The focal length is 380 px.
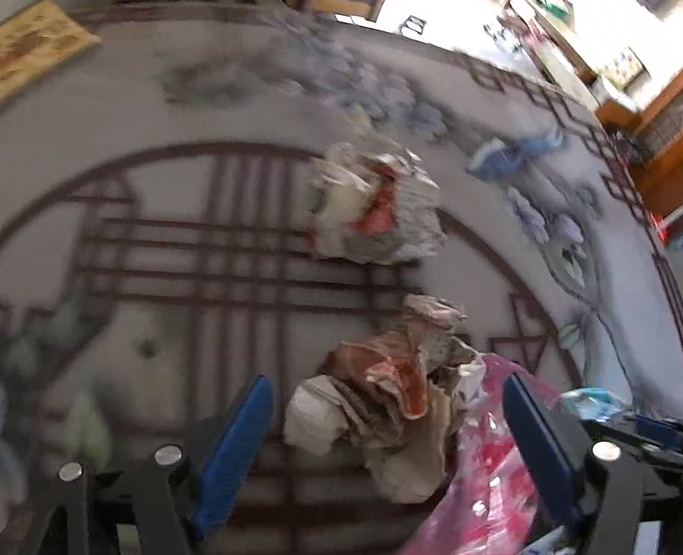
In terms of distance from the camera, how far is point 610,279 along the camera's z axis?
265 millimetres

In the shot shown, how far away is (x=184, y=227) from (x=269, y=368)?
0.091 m

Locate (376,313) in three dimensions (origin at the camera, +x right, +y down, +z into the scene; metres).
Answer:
(0.019, 0.019, 0.199)

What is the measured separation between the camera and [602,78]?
6.070ft

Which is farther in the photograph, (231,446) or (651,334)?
(651,334)

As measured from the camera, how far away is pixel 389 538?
144 mm

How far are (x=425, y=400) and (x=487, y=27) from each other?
345.0 centimetres

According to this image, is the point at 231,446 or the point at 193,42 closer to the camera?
the point at 231,446

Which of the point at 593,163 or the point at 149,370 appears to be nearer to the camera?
the point at 149,370

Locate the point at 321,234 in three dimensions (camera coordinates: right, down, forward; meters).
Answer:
(-0.010, -0.021, 0.179)

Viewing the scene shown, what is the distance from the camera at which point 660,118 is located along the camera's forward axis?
5.334 feet

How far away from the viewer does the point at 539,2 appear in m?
2.462

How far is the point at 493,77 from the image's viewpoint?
38.1 centimetres

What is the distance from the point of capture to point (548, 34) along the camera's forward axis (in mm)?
2279

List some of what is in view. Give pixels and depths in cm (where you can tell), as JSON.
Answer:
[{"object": "tablecloth", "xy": [210, 142], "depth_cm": 22.7}, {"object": "patterned flat box", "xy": [21, 56]}]

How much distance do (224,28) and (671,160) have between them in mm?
2547

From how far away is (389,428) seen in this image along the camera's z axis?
133 millimetres

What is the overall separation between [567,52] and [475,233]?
2.980 m
